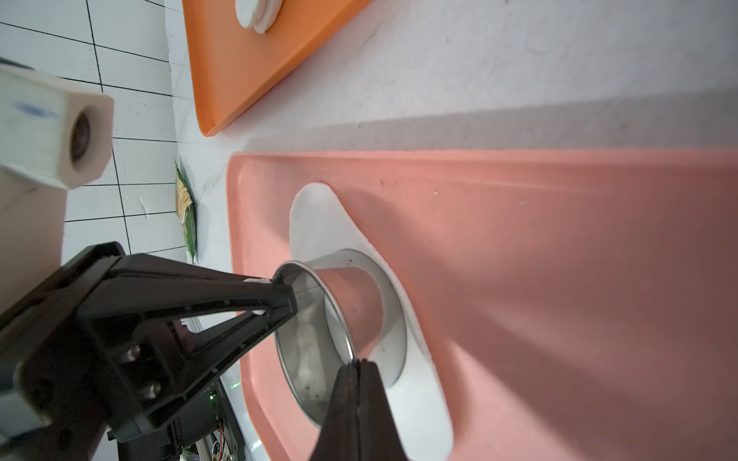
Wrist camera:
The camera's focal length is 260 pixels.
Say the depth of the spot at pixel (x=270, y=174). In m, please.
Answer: 0.202
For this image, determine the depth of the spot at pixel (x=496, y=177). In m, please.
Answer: 0.083
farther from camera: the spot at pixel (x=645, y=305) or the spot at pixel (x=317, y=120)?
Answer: spot at pixel (x=317, y=120)
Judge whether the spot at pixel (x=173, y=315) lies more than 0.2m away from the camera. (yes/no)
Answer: No
